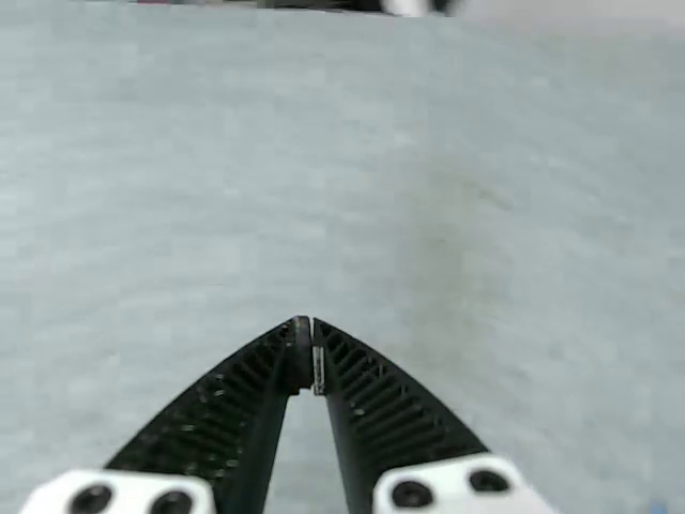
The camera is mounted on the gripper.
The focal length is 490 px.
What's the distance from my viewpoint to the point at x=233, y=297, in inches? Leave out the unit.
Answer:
11.8
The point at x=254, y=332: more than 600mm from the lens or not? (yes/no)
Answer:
No
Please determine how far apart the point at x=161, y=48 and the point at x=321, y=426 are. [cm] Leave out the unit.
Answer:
27.7
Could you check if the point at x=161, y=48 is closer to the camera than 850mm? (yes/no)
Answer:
Yes
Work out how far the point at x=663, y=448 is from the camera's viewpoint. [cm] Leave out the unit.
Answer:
31.3
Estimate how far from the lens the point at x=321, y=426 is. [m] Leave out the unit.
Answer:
0.284
